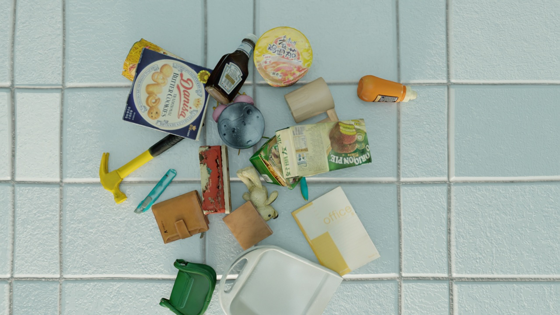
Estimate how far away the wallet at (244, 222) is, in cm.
99.5
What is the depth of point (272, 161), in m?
0.912
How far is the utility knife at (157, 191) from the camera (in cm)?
103.1
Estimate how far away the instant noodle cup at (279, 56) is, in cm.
98.7
